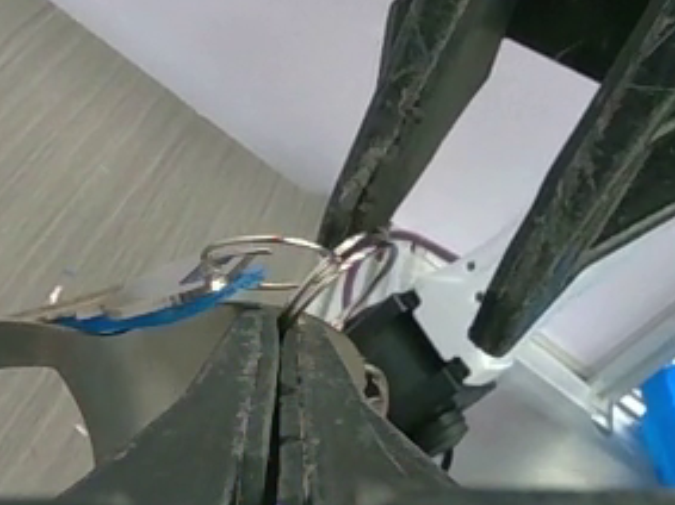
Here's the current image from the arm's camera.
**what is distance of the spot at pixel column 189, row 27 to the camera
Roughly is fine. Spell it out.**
Eighty-five centimetres.

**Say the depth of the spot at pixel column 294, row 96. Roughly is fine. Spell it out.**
Eighty-seven centimetres.

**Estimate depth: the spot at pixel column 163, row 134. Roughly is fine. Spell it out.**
Eighty-two centimetres.

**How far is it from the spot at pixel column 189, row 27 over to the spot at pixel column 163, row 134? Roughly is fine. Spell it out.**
Ten centimetres.

